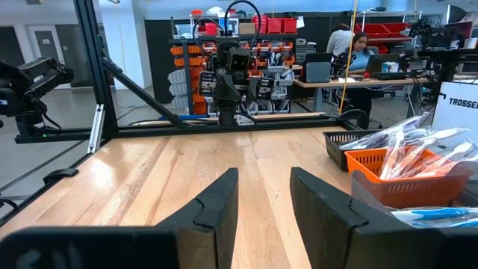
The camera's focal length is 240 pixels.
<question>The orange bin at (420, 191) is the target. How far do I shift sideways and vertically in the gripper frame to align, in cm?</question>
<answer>Right: 26.1 cm, then down: 14.9 cm</answer>
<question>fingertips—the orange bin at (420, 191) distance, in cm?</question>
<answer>About 36.7 cm</answer>
